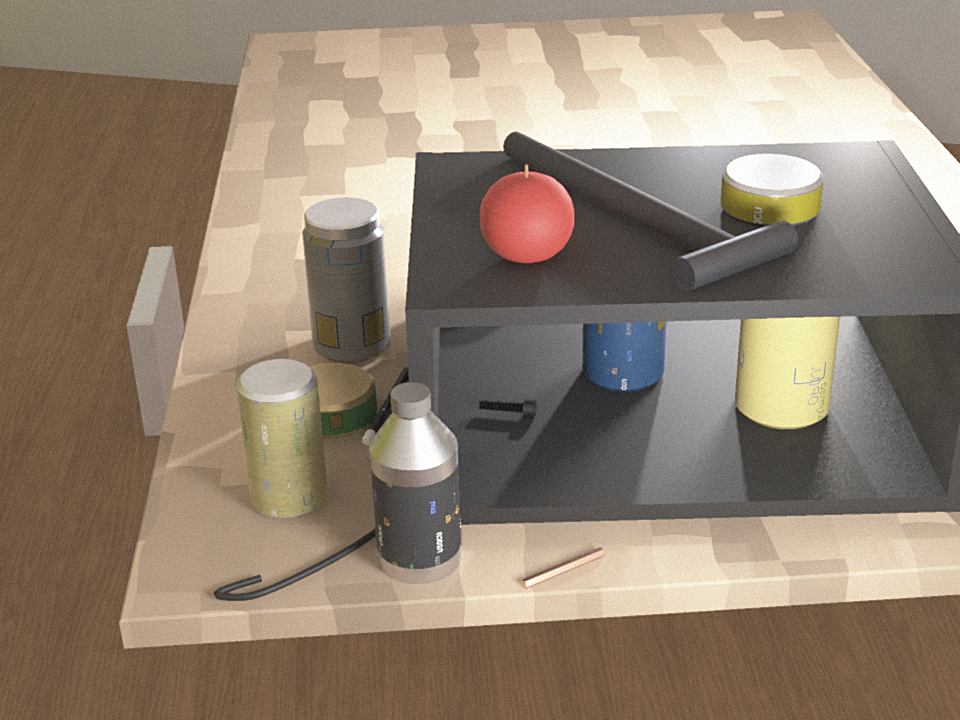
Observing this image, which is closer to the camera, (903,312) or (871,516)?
(903,312)

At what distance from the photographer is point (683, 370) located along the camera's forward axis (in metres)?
1.386

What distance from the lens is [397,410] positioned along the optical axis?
1.087m

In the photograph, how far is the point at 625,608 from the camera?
3.747ft

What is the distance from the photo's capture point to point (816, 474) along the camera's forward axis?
1.231 m

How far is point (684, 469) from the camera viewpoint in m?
1.242

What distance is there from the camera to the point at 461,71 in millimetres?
2199

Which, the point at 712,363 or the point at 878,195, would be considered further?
the point at 712,363

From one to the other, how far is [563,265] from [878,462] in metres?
0.330

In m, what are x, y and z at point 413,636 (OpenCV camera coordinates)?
(-0.113, 0.470, 2.460)

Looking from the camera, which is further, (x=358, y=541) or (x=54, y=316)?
(x=54, y=316)

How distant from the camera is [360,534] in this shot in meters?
1.200

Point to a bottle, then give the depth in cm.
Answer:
(415, 490), 109.7 cm

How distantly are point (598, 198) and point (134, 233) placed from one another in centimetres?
284.0

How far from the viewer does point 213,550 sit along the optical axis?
1186 mm

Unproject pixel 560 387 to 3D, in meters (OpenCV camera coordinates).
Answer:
(0.076, 0.026, 1.364)

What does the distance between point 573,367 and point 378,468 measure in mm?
347

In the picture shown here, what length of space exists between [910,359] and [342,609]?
55.3 cm
